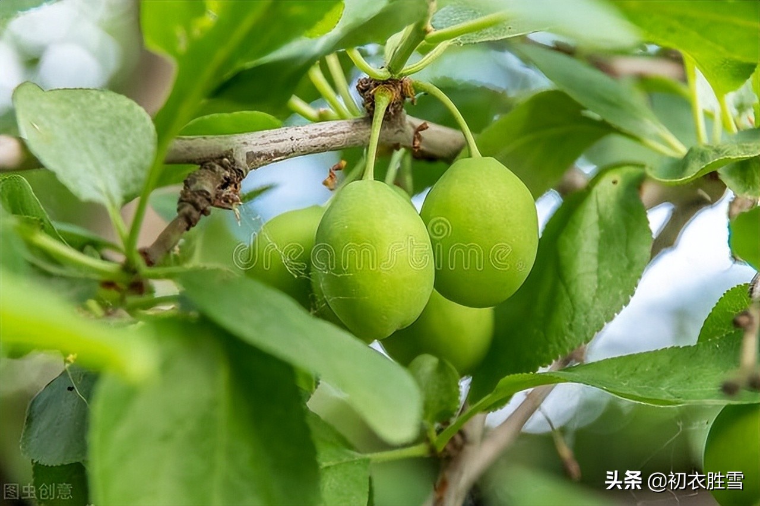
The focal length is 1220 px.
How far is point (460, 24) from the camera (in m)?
0.243
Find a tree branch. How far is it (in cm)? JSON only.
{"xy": [271, 150], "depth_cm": 25.1}
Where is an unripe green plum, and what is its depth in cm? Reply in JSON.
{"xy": [372, 259], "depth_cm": 22.7}
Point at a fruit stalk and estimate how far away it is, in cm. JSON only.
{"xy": [376, 127], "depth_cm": 25.5}
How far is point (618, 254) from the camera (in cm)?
29.0
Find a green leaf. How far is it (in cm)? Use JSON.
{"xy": [312, 348], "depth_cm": 18.5}
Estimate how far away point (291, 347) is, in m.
0.183
